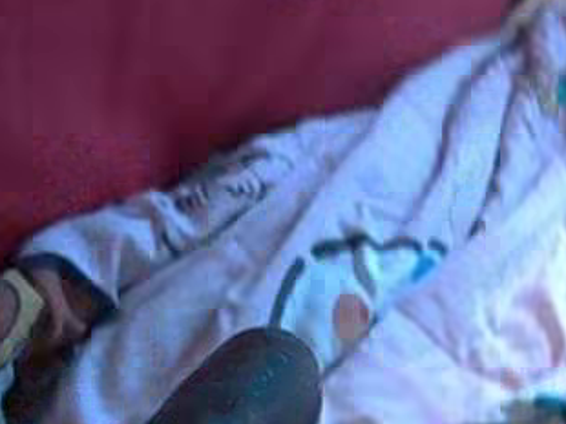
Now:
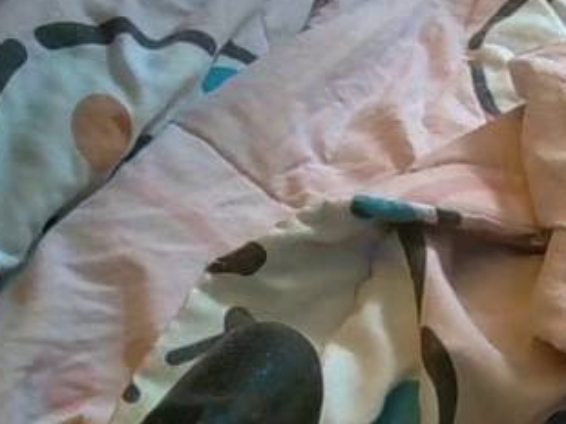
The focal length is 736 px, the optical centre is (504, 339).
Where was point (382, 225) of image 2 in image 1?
[551, 411]
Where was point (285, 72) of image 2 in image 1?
[470, 266]
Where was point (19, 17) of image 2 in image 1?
[303, 239]
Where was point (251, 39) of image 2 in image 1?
[442, 234]
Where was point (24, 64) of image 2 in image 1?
[304, 274]
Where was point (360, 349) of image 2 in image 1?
out of view
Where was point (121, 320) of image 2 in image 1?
out of view
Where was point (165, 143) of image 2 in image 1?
[389, 324]
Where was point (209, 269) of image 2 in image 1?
out of view
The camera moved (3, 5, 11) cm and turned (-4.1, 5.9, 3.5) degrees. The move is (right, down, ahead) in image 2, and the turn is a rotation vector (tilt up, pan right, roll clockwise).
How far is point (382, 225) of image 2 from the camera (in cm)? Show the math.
Match in image 1: (551, 411)
Lens distortion: small
Without the rotation = (551, 411) rotated by (4.1, -5.9, -3.5) degrees = (478, 357)
Parallax in y = 357 - 225 = 132 px
Pixels from centre = 357 - 339 = 18 px
Depth = (focal length × move down - pixels from centre × move ahead) / parallax = (736 × 5 - 18 × 11) / 132 = (3680 - 198) / 132 = 3482 / 132 = 26.4 cm
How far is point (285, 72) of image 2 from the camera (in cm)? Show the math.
Match in image 1: (470, 266)
Lens distortion: small
Without the rotation = (470, 266) rotated by (4.1, -5.9, -3.5) degrees = (387, 216)
Parallax in y = 216 - 72 = 144 px
Pixels from centre = 216 - 339 = -123 px
Depth = (focal length × move down - pixels from centre × move ahead) / parallax = (736 × 5 - (-123) × 11) / 144 = (3680 - (-1353)) / 144 = 5033 / 144 = 35.0 cm
